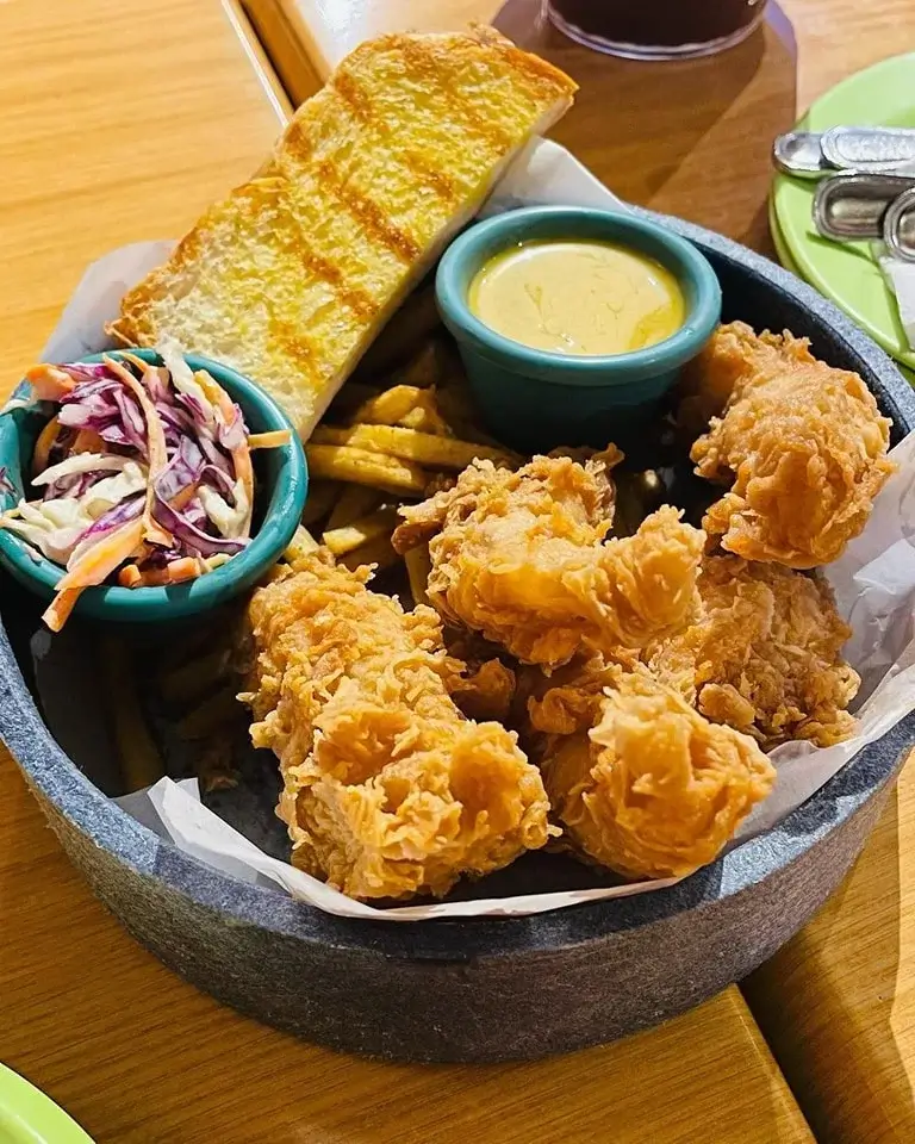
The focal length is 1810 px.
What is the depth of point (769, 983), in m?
0.48
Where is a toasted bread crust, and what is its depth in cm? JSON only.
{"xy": [348, 212], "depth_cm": 54.8}
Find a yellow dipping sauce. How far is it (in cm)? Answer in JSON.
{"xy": [577, 297], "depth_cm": 53.7}
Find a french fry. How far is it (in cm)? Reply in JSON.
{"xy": [411, 445], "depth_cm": 51.7}
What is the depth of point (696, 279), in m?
0.53
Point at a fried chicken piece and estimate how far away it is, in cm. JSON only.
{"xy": [380, 741], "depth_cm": 41.8}
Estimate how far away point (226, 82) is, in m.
0.72
